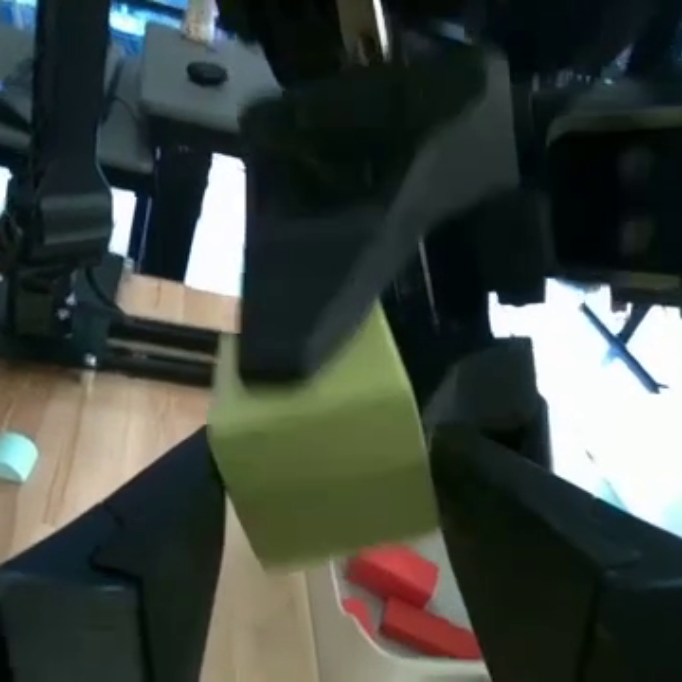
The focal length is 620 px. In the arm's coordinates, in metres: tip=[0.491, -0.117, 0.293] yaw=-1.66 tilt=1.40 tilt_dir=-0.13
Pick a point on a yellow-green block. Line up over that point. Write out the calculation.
Yellow-green block: pixel (319, 451)
Where the gripper would land: (338, 446)
Error right in the image: about -0.006 m
Error up in the image: about -0.011 m
Image right, in the arm's axes = (cos(yaw), sin(yaw)) = (cos(-1.66), sin(-1.66)) = (-0.089, -0.996)
Image up, in the arm's axes = (-sin(yaw), cos(yaw)) = (0.996, -0.089)
Move = error right * image right + error up * image up = -0.006 * (-0.089, -0.996) + (-0.011) * (0.996, -0.089) = (-0.010, 0.007) m
Goal = tip + move = (0.491, -0.117) + (-0.010, 0.007) = (0.481, -0.110) m
Length of the move = sqrt((-0.010)^2 + 0.007^2) = 0.012 m
Lined up already (within 0.02 m)? 0.012 < 0.02, so yes
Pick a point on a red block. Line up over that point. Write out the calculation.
Red block: pixel (391, 571)
Where the gripper would land: (338, 446)
Error right in the image: about 0.145 m
Error up in the image: about 0.206 m, ignoring height (the point only appears below the landing spot because of the viewpoint)
Image right, in the arm's axes = (cos(yaw), sin(yaw)) = (cos(-1.66), sin(-1.66)) = (-0.089, -0.996)
Image up, in the arm's axes = (-sin(yaw), cos(yaw)) = (0.996, -0.089)
Move = error right * image right + error up * image up = 0.145 * (-0.089, -0.996) + 0.206 * (0.996, -0.089) = (0.192, -0.163) m
Goal = tip + move = (0.491, -0.117) + (0.192, -0.163) = (0.683, -0.280) m
Length of the move = sqrt(0.192^2 + (-0.163)^2) = 0.252 m
Lined up already (within 0.02 m)? 0.252 >= 0.02, so no
